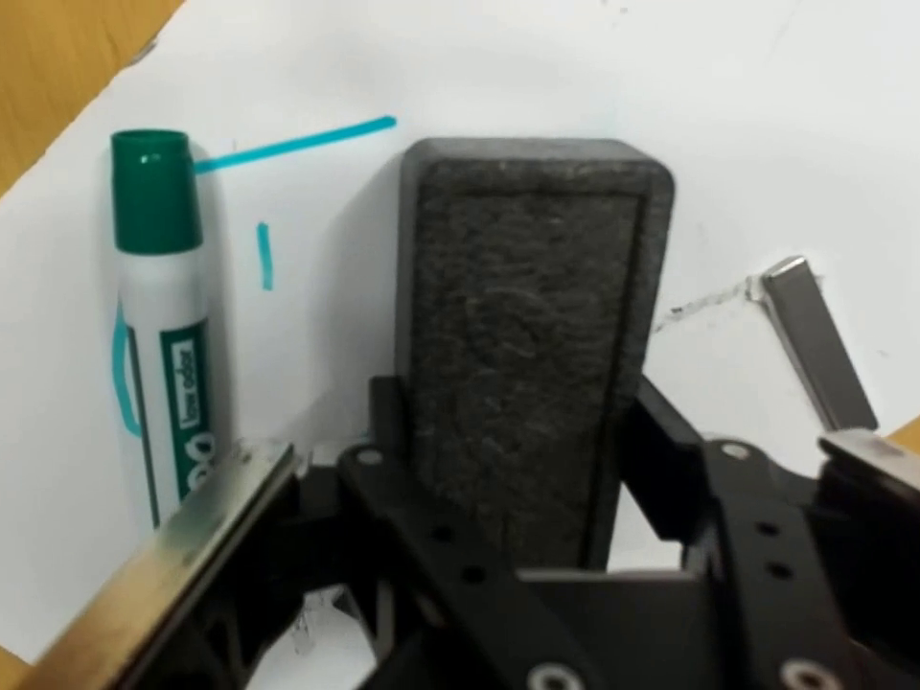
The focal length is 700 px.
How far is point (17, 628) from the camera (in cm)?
20.8
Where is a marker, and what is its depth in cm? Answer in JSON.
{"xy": [157, 223], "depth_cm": 14.2}
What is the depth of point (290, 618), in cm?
12.1
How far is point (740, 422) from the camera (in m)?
0.191
